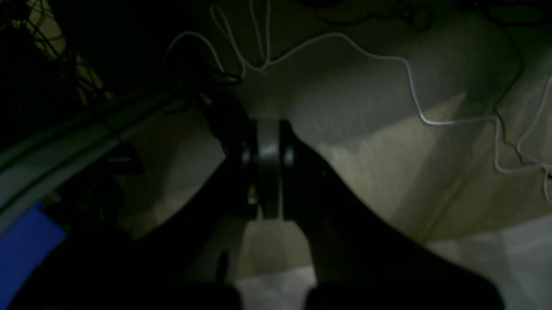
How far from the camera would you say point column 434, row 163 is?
12.6 in, roughly.

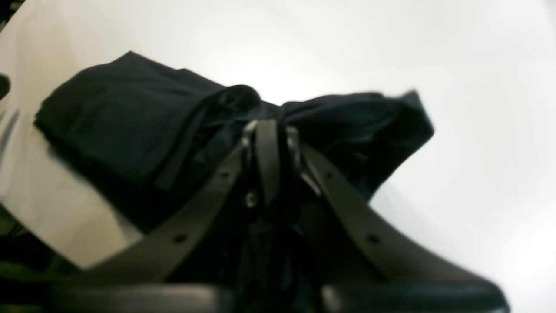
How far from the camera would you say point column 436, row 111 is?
9.2 in, roughly.

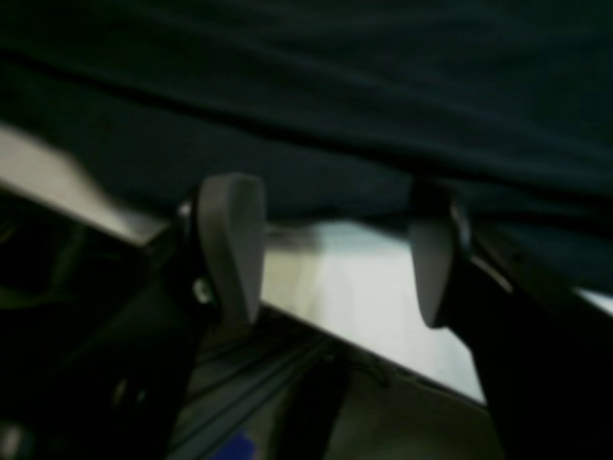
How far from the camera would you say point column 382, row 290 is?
6.1 in, roughly.

